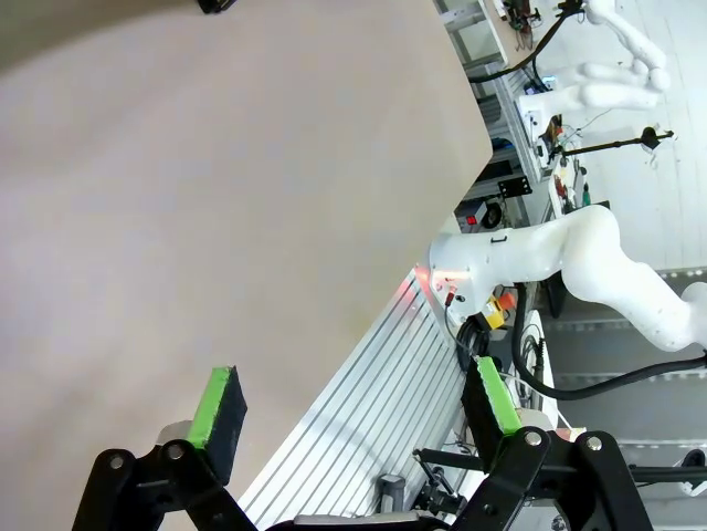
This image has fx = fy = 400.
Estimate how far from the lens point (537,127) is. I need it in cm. approx. 170.0cm
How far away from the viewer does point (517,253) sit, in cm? approx. 73.2cm
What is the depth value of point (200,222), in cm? approx. 32.2cm
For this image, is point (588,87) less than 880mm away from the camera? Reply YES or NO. NO
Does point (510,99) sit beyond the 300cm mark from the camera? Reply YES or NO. NO
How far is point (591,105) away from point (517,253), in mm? approx. 1422mm
